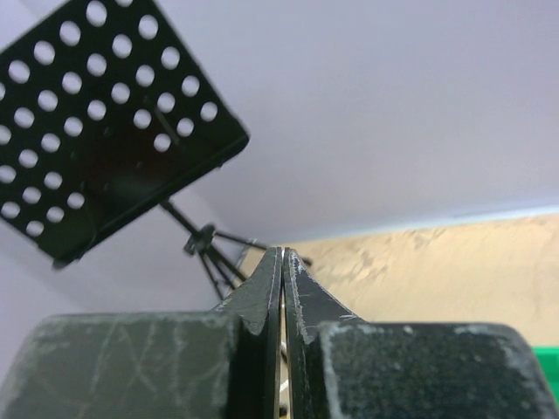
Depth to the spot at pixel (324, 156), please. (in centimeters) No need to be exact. The spot at pixel (324, 156) lies at roughly 77 centimeters from the camera.
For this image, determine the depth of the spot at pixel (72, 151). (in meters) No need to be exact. The distance between the lens and the spot at pixel (72, 151) is 0.50 meters.
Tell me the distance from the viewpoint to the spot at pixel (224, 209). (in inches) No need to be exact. In this image, the depth of the spot at pixel (224, 209) is roughly 41 inches.
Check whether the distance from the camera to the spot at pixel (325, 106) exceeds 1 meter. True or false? False
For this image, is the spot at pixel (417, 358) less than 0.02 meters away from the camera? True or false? False
